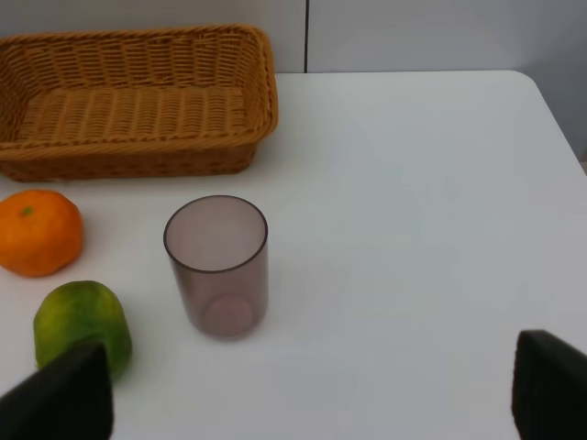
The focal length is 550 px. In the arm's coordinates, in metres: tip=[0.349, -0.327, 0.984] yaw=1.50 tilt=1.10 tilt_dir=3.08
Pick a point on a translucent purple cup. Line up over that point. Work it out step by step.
Translucent purple cup: at (215, 238)
Spot straight below the gripper: below the picture
Offset right in the picture ≈ -0.064 m
Offset up in the picture ≈ 0.202 m
Picture right, in the arm's axes = (cos(yaw), sin(yaw)) = (cos(1.50), sin(1.50)) = (0.071, 0.997)
Picture up, in the arm's axes = (-sin(yaw), cos(yaw)) = (-0.997, 0.071)
Move = offset right × picture right + offset up × picture up = -0.064 × (0.071, 0.997) + 0.202 × (-0.997, 0.071) = (-0.206, -0.049) m
New position = tip + move = (0.349, -0.327) + (-0.206, -0.049) = (0.143, -0.376) m
Distance to move = √((-0.206)² + (-0.049)²) = 0.212 m
Lined up before the move (within 0.02 m)? 0.212 ≥ 0.02, so no
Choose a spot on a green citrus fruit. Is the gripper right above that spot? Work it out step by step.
Green citrus fruit: at (80, 312)
Spot straight below the gripper: below the picture
Offset right in the picture ≈ -0.149 m
Offset up in the picture ≈ 0.143 m
Picture right, in the arm's axes = (cos(yaw), sin(yaw)) = (cos(1.50), sin(1.50)) = (0.071, 0.997)
Picture up, in the arm's axes = (-sin(yaw), cos(yaw)) = (-0.997, 0.071)
Move = offset right × picture right + offset up × picture up = -0.149 × (0.071, 0.997) + 0.143 × (-0.997, 0.071) = (-0.153, -0.138) m
New position = tip + move = (0.349, -0.327) + (-0.153, -0.138) = (0.196, -0.465) m
Distance to move = √((-0.153)² + (-0.138)²) = 0.206 m
Lined up (within 0.02 m)? 0.206 ≥ 0.02, so no
